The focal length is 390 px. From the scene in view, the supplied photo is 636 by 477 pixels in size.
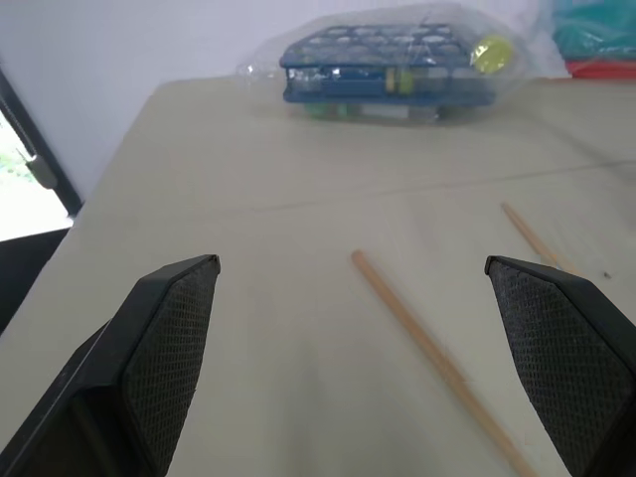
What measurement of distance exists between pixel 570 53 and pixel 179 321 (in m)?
0.625

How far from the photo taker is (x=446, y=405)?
199 mm

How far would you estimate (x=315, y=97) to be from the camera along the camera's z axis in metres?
0.475

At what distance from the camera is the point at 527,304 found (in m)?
0.084

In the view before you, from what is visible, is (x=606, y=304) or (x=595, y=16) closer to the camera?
(x=606, y=304)

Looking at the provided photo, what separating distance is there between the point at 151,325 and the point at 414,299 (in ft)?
0.706

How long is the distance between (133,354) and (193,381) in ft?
0.077

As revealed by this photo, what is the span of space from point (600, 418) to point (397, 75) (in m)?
0.437

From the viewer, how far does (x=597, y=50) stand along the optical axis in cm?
49.6

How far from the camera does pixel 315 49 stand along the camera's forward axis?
47.4 centimetres

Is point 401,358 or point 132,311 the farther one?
point 401,358

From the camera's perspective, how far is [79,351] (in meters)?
0.062

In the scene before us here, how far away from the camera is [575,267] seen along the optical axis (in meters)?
0.271

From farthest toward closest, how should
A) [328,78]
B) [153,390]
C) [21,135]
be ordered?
[21,135], [328,78], [153,390]

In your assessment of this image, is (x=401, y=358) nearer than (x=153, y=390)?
No

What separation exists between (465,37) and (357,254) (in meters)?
0.304

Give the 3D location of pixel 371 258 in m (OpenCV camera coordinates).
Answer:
(0.040, 0.014, 0.291)

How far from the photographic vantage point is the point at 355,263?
28.8cm

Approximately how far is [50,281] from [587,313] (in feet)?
1.126

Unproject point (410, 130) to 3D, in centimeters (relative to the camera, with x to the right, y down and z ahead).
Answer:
(11.0, -12.9, 46.1)

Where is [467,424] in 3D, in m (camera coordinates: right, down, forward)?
(0.074, 0.091, 0.191)

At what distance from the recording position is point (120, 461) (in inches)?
2.38

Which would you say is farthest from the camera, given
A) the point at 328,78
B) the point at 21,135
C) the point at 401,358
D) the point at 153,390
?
the point at 21,135
